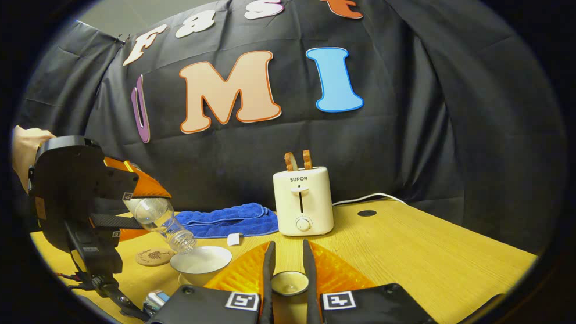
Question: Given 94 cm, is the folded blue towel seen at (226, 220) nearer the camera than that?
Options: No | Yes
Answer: Yes

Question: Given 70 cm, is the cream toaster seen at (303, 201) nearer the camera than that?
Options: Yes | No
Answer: Yes

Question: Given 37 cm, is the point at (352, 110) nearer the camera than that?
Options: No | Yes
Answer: No

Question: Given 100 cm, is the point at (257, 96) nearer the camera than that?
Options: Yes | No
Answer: Yes

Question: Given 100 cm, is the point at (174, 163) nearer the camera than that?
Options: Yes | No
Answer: Yes

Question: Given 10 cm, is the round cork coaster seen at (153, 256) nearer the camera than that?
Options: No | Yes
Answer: No

